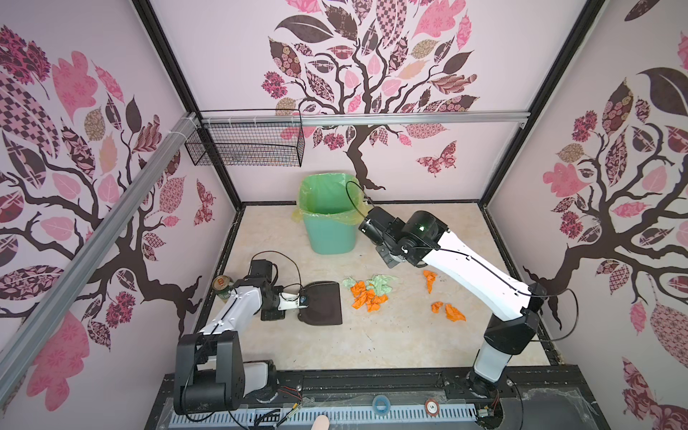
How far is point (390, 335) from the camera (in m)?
0.856
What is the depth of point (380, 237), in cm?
53.4
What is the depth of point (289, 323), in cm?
88.6
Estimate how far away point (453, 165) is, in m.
1.151
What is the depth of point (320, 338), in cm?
85.3
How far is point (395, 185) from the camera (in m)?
1.232
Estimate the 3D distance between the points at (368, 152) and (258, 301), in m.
0.741
